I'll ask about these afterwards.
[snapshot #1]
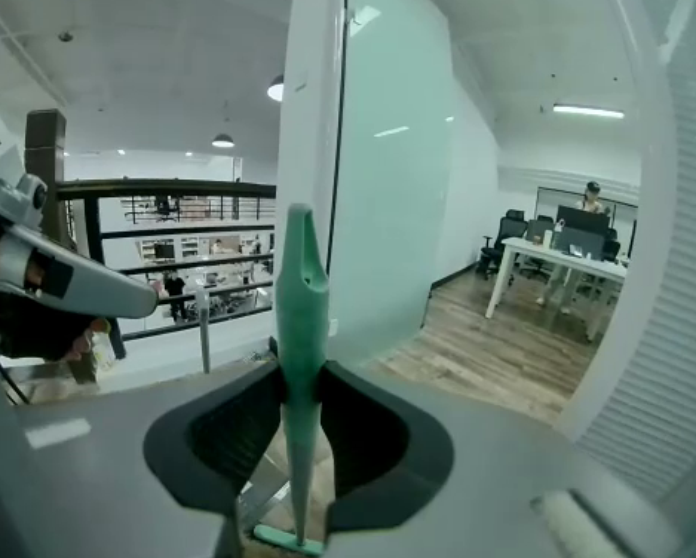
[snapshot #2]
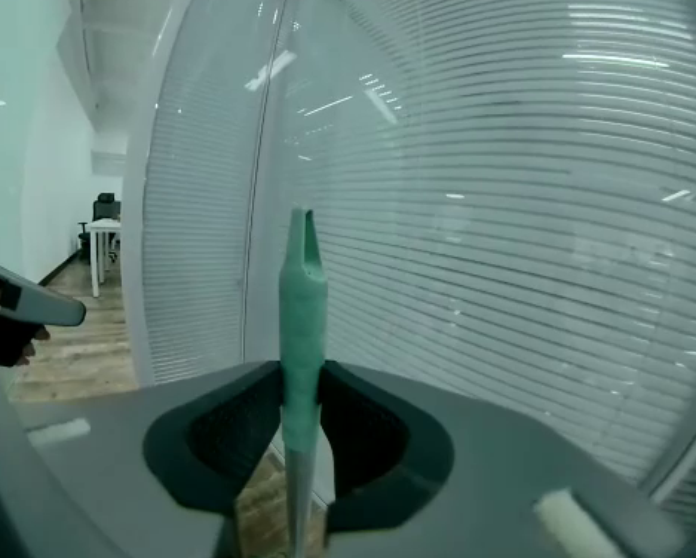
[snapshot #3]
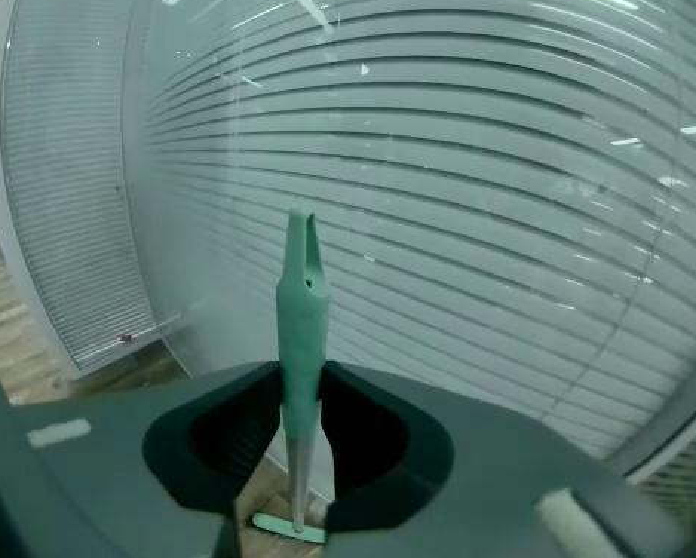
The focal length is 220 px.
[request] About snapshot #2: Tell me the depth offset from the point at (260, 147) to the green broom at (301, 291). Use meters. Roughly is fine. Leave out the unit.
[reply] -0.7
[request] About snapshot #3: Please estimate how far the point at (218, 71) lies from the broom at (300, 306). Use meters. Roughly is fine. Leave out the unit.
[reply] 0.4
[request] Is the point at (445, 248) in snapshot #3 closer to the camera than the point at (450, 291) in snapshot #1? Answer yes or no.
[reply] yes
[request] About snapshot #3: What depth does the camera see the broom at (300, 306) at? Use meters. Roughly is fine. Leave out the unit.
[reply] 0.1
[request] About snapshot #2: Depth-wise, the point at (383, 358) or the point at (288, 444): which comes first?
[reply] point at (288, 444)
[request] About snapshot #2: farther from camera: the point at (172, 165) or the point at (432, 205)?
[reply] point at (172, 165)
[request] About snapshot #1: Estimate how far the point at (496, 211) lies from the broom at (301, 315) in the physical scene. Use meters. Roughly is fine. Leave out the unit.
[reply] 5.6
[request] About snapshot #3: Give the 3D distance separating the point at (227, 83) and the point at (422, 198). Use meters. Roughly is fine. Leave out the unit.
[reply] 0.3
